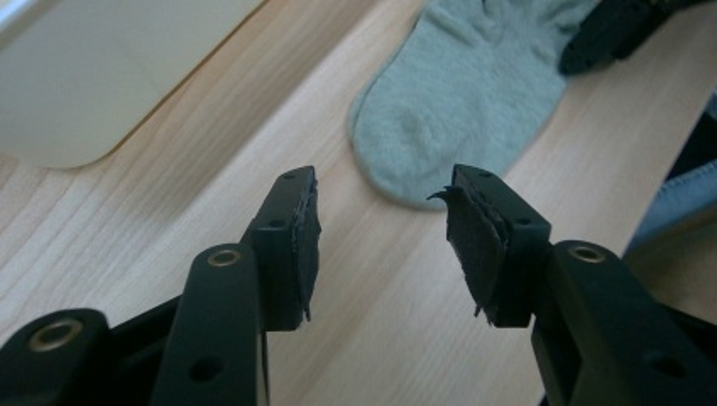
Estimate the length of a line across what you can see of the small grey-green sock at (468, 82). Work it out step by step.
Real span ≈ 8.1 cm
Endpoints: (410, 38), (534, 131)
Apparent span = √((534 - 410)² + (131 - 38)²) = 155 px
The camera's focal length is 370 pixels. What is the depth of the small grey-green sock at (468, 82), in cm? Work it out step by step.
Depth = focal length · real span / apparent span = 370 · 8.1 / 155 = 19.3 cm
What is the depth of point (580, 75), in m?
0.198
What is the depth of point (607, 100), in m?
0.196
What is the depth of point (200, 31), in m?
0.158
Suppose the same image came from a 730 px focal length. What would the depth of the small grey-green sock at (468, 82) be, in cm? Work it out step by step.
Depth = focal length · real span / apparent span = 730 · 8.1 / 155 = 38.1 cm
